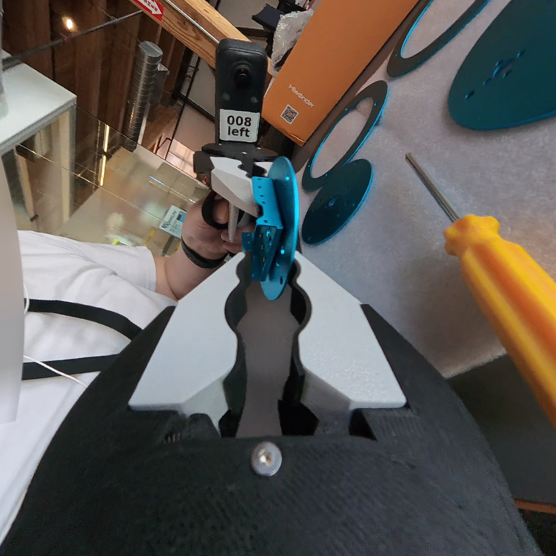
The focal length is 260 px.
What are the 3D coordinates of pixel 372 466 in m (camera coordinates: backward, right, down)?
(-0.050, 0.017, 0.035)

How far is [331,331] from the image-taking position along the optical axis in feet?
0.275

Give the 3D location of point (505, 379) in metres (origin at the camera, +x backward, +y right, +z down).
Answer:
(-0.082, 0.068, 0.030)

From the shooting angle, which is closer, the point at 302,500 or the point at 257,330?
the point at 302,500

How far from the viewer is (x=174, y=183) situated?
3.163m

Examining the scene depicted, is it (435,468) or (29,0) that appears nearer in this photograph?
(435,468)

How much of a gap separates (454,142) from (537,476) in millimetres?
143

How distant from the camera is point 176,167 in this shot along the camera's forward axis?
3.254 m

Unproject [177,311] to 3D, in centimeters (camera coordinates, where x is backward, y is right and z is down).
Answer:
(-9.0, -3.5, 1.2)

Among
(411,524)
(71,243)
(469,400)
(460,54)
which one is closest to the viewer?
(411,524)

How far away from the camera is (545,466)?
69mm

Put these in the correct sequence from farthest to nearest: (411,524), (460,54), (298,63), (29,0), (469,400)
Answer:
(29,0) → (298,63) → (460,54) → (469,400) → (411,524)

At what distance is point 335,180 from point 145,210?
117.81 inches

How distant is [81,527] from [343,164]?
0.854 feet

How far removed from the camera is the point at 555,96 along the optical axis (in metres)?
0.104

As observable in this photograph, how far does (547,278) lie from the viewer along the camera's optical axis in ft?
0.239

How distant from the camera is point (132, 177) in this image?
2874 mm

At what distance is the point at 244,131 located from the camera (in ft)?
0.879

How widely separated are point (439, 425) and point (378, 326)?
0.032 m

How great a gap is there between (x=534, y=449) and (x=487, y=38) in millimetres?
206

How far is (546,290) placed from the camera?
69mm

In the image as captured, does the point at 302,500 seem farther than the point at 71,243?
No

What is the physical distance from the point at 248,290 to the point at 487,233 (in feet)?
0.829
